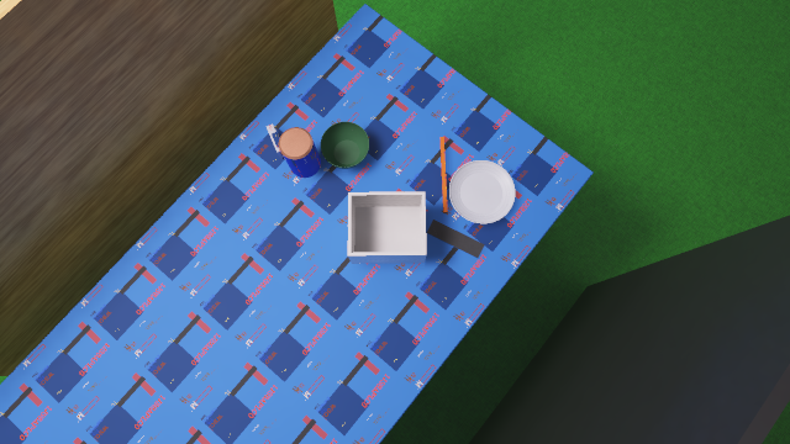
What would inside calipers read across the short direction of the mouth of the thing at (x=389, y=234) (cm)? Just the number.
11.1
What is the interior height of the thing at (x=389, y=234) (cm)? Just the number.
8.8
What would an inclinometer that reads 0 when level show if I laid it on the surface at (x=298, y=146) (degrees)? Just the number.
0
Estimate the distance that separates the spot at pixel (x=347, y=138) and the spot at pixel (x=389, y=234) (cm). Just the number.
22.9
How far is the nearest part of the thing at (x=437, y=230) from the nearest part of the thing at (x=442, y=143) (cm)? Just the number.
2.2
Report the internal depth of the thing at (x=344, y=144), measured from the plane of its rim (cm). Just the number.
4.6
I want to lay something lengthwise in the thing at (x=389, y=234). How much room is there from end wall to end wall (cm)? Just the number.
13.5
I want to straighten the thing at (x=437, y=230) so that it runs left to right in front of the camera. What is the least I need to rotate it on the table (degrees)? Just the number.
27
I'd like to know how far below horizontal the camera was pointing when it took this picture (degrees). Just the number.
77
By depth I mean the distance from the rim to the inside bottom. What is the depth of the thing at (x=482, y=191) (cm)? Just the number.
1.1
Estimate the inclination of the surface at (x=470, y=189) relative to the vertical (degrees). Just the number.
90
